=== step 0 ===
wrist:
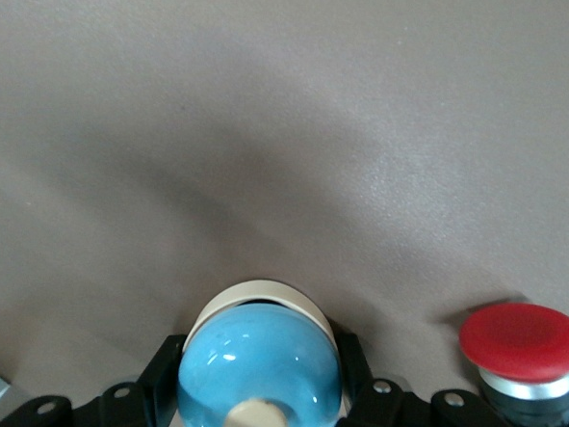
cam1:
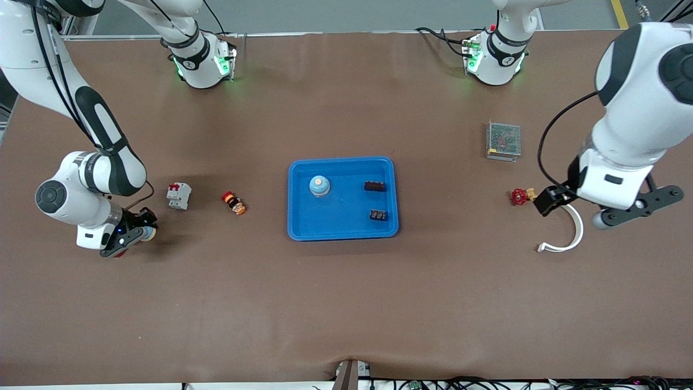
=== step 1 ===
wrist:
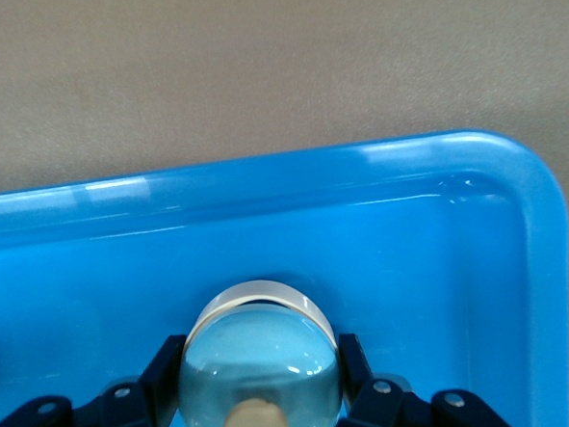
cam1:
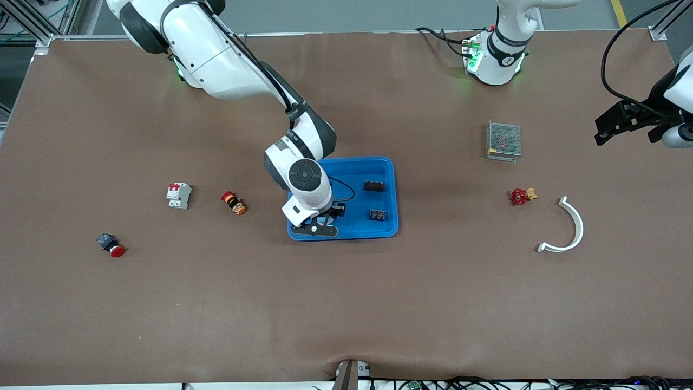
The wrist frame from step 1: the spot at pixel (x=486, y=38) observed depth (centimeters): 14.3
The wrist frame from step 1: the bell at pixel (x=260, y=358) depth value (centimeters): 11.7
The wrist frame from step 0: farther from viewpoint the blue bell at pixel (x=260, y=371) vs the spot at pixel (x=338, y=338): spot at pixel (x=338, y=338)
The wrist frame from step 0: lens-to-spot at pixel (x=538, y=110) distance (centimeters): 13.0
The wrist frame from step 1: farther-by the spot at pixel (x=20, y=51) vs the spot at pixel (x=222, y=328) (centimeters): 2.5
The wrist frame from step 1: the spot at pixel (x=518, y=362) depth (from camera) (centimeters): 13.9
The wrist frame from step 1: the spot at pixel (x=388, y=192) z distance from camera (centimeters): 14.9
